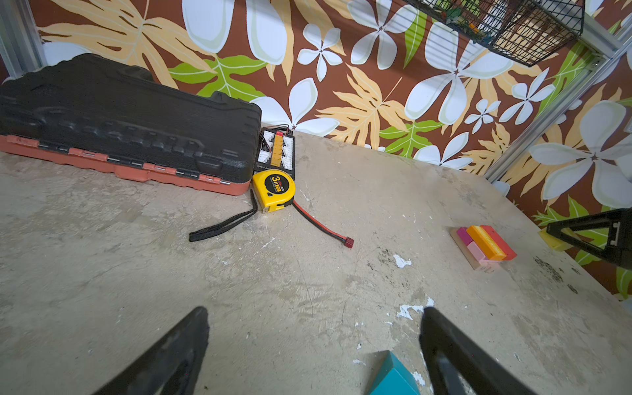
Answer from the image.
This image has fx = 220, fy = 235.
**Switching sharp focus from the teal block at (393,381) to the pink block at (461,232), should the focus distance move nearer or farther?**
Farther

**Would the pink block at (461,232) be on the left or right hand side of a person facing the camera head-on?**
Left

**Which of the image's two halves, left or right, should you print if you want the pink block at (461,232) in the print?**
Right

